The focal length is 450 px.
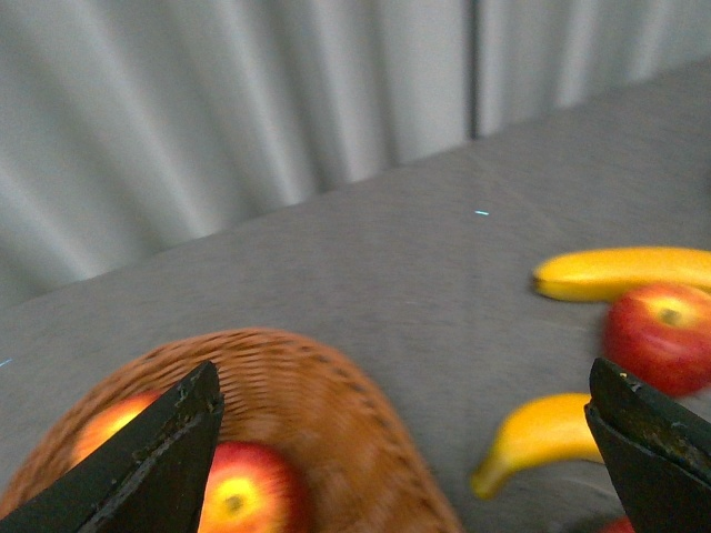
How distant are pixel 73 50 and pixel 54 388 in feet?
0.980

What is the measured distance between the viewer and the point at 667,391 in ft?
0.858

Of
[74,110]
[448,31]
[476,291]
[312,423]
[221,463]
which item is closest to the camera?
[221,463]

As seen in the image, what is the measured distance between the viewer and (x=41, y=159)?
0.415 metres

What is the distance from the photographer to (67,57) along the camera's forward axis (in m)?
0.389

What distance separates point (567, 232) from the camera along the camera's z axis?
1.380 feet

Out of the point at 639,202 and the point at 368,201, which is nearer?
the point at 639,202

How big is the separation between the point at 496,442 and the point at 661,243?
0.836 ft

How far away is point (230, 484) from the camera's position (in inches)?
8.93

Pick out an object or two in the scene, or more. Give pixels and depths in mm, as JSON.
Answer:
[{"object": "apple", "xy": [239, 489], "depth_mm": 226}]

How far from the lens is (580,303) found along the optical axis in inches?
14.21

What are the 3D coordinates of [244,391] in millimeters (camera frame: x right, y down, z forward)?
(-78, 84, 315)

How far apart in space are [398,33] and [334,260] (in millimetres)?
251

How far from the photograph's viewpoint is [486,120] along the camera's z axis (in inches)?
22.26

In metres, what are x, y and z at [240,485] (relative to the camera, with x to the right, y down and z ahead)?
(-0.059, 0.109, 0.227)

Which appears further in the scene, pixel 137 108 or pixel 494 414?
pixel 137 108

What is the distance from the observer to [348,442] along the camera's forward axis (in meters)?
0.269

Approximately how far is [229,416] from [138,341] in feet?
0.505
